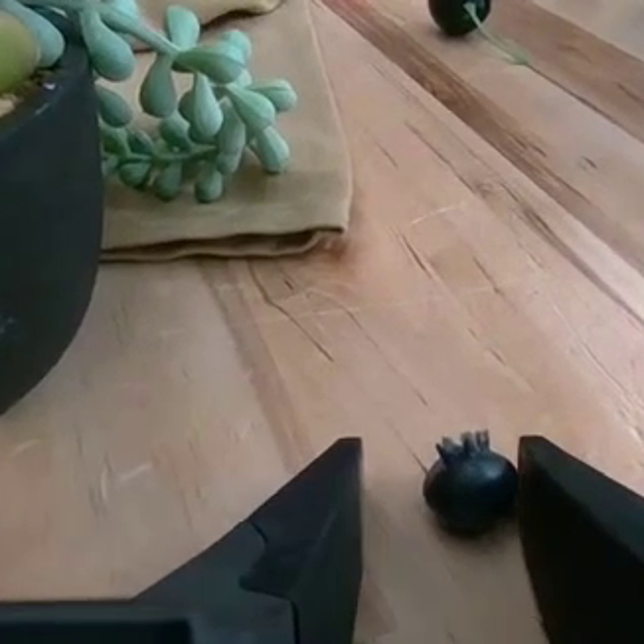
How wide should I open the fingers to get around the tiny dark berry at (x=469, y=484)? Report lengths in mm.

15 mm

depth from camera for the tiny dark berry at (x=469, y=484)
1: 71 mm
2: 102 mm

2

